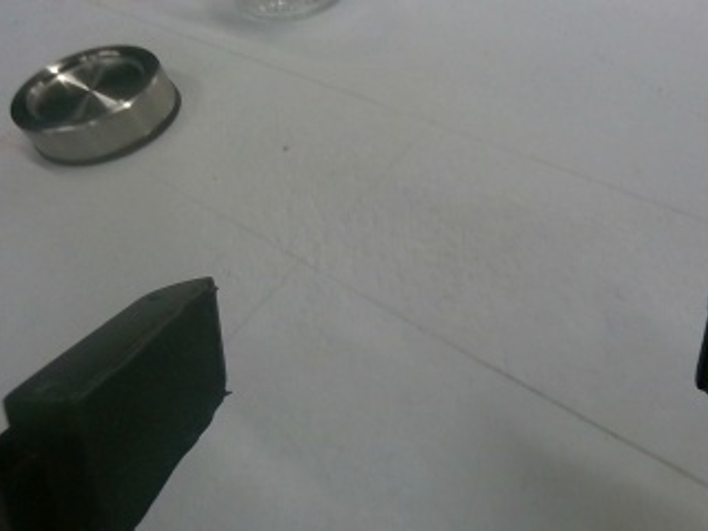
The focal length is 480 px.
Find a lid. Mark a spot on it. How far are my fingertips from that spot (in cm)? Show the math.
Where the fingertips would meet: pixel (453, 293), depth ≈ 11.2 cm
Lid: pixel (94, 102), depth ≈ 22.6 cm
Forward = object depth - fingertip depth = 22.6 - 11.2 = 11.4 cm
Right of the fingertips ≈ -16.1 cm
Down from the fingertips ≈ -8.3 cm
Straight-line distance = √(forward² + right² + down²) = √(11.4² + (-16.1)² + (-8.3)²) = 21.4 cm
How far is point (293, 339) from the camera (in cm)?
16.6
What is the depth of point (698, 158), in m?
0.197
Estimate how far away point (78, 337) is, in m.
0.173
